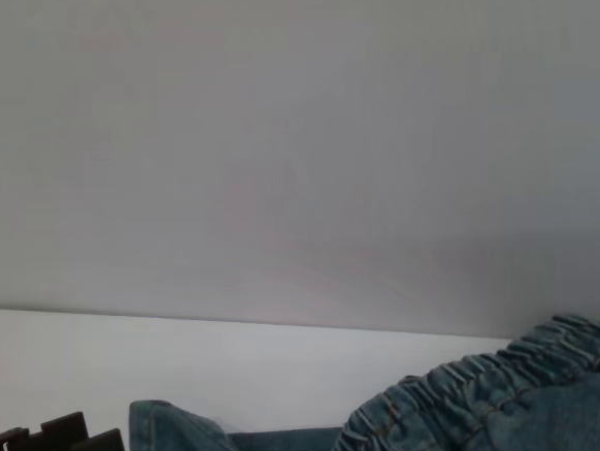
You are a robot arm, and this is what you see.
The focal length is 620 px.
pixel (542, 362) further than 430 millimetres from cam No.
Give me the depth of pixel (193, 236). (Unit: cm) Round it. Approximately 41 centimetres.
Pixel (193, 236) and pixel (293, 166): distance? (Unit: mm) My estimate is 111 millimetres.
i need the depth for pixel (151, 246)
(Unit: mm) The camera is 436 millimetres from pixel (151, 246).
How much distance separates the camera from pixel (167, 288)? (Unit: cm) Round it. It's 47 centimetres away.
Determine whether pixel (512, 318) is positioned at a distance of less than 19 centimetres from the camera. No.
